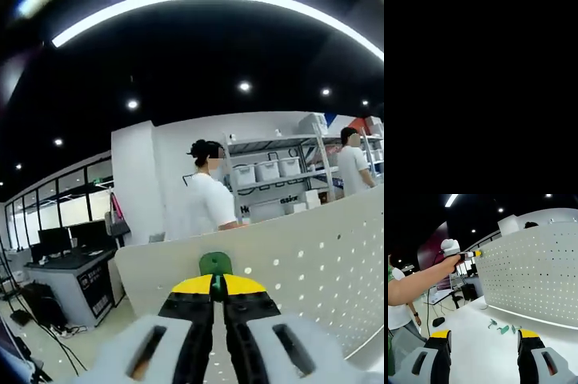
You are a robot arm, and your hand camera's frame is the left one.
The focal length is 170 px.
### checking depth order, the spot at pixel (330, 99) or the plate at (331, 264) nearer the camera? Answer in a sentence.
The plate at (331, 264) is nearer the lens.

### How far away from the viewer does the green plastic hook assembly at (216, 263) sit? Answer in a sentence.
The green plastic hook assembly at (216, 263) sits about 0.12 m away.

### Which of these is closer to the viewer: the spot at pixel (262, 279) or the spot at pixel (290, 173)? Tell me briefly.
The spot at pixel (262, 279).

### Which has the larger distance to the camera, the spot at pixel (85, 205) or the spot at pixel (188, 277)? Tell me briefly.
Looks like the spot at pixel (85, 205).

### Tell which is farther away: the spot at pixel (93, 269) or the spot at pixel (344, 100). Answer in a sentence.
The spot at pixel (344, 100) is the farther one.

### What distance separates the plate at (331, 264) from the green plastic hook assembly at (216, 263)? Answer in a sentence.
They're about 0.13 m apart.

